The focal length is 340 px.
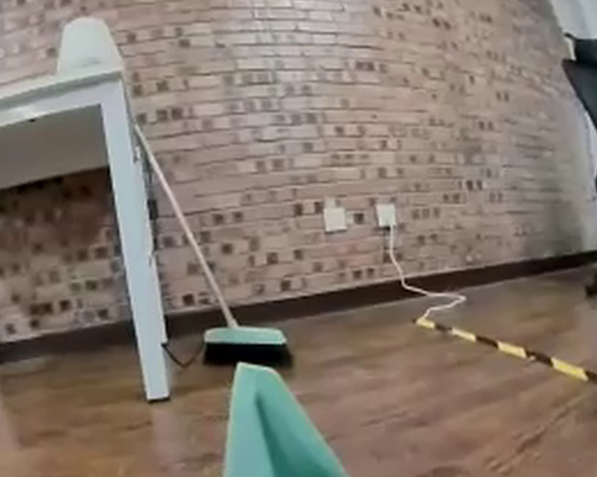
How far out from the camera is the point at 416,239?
164.7cm

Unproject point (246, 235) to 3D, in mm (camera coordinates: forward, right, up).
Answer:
(1346, -191, 16)

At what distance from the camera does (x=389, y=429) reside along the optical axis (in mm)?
552

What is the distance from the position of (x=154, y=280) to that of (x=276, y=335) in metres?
0.555

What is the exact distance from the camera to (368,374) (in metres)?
0.797

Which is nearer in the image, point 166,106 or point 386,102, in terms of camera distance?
point 166,106

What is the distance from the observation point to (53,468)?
14.87 inches

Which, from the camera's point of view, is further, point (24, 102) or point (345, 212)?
point (345, 212)

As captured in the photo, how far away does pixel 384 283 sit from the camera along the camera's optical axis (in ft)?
5.147

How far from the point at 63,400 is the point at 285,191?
1087 millimetres

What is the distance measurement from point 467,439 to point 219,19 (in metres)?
1.552

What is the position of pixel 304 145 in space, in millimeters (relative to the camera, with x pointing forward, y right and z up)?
(1455, 31, 365)

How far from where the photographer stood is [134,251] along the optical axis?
0.674 meters

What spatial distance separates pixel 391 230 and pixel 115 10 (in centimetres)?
142.4

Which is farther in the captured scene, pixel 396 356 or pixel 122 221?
pixel 396 356

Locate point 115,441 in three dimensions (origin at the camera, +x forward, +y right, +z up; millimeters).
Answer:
(485, -306, -363)

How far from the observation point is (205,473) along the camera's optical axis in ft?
1.380

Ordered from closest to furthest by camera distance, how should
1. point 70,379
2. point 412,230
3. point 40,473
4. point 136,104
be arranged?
point 40,473 → point 70,379 → point 136,104 → point 412,230

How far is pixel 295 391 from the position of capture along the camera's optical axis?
28.33 inches

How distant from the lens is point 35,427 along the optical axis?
19.83 inches

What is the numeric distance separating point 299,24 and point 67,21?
929mm

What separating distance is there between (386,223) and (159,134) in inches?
38.73

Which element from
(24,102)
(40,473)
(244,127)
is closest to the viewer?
(40,473)
